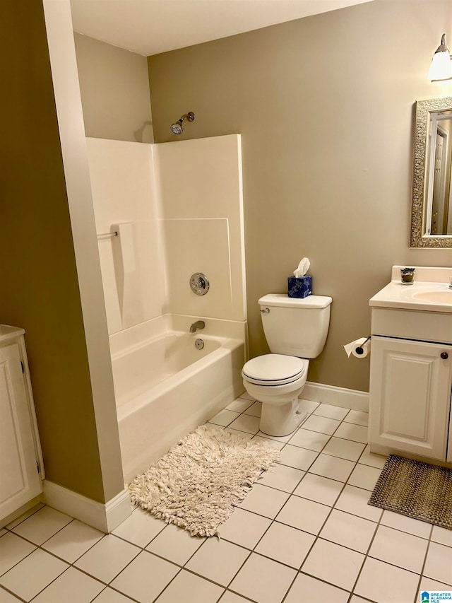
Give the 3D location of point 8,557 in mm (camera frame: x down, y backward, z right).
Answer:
(1023, -1828, -872)

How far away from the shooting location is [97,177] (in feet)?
9.12

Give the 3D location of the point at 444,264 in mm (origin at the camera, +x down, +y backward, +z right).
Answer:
(-200, -2447, 1170)

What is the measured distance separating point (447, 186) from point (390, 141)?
0.39 meters

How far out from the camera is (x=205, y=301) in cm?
327

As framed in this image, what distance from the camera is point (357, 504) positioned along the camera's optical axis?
2.03m

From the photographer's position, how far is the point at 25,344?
2.01 meters

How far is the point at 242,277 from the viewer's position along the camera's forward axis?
3.10 meters

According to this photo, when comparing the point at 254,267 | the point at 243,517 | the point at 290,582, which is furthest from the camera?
the point at 254,267

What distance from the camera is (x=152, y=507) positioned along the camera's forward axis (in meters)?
2.04

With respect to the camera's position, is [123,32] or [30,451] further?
[123,32]

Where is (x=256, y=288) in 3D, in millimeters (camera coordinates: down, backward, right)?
(-91, -3086, 207)

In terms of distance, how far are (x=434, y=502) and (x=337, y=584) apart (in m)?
0.64

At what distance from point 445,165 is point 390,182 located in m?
0.28

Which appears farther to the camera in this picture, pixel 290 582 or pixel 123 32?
pixel 123 32

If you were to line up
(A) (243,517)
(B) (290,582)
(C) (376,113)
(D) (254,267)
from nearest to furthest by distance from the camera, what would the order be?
1. (B) (290,582)
2. (A) (243,517)
3. (C) (376,113)
4. (D) (254,267)

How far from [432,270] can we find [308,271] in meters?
0.72

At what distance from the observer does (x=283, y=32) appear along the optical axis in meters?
2.64

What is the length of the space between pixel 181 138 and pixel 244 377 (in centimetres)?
168

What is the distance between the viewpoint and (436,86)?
230 cm

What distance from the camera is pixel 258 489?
2164 mm

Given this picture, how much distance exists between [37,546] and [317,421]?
1625mm

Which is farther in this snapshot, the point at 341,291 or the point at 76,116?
the point at 341,291
